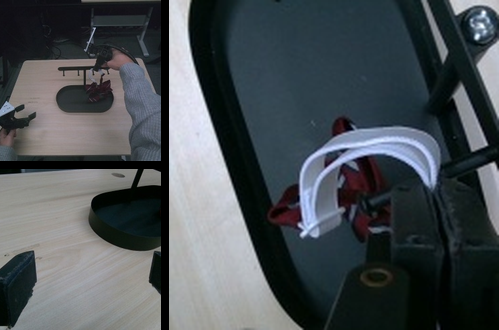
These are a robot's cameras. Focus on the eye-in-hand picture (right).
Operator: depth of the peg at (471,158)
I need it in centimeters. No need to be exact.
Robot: 9
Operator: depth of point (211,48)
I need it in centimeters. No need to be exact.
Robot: 31
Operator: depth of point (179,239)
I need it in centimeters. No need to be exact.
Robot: 32
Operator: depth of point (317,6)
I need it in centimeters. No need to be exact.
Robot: 30
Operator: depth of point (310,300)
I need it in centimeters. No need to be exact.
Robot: 30
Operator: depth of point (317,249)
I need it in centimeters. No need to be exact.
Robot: 30
